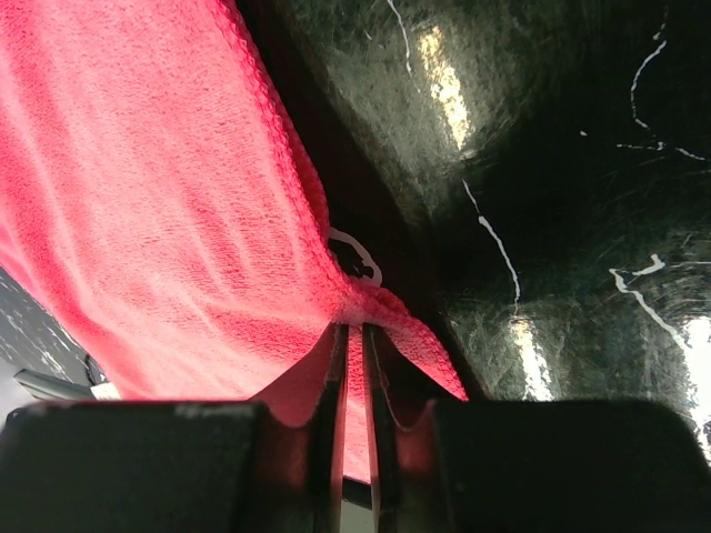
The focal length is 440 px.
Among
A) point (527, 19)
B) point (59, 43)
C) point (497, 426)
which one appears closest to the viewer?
point (497, 426)

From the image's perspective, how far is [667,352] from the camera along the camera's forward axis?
0.103 meters

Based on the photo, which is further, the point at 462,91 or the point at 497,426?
the point at 462,91

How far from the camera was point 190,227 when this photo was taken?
0.155m

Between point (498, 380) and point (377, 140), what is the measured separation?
8.3cm

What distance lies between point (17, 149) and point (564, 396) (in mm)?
227

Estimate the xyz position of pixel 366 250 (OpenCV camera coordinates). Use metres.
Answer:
(0.002, -0.006, 0.133)

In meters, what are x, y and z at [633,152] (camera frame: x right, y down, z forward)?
(0.052, -0.023, 0.082)

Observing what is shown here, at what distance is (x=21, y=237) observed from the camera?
21.5cm

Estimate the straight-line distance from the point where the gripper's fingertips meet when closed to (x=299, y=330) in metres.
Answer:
0.023

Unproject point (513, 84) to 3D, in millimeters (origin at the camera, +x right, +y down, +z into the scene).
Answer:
(31, -37, 86)

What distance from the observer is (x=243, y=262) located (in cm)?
14.9

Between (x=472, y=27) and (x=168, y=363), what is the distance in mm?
230

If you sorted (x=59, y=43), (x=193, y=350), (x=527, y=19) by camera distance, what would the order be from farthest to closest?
1. (x=193, y=350)
2. (x=59, y=43)
3. (x=527, y=19)

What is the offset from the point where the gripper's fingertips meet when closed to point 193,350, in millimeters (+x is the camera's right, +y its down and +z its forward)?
(-78, 18, 58)

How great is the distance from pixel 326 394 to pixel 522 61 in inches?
2.95

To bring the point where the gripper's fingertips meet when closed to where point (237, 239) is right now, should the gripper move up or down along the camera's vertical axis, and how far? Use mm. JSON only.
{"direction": "up", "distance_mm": 30}

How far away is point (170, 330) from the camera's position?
0.202m

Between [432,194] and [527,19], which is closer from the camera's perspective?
[527,19]

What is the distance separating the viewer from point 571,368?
12.0cm

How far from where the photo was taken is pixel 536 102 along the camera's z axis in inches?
3.37

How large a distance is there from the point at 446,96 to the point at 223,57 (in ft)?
0.186

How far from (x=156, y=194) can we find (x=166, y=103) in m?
0.039

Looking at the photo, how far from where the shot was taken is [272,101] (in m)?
0.108

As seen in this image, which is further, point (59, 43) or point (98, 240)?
point (98, 240)

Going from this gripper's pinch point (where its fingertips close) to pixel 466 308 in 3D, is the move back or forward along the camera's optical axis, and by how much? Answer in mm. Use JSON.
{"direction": "back", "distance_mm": 23}

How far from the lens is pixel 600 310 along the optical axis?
0.346 feet
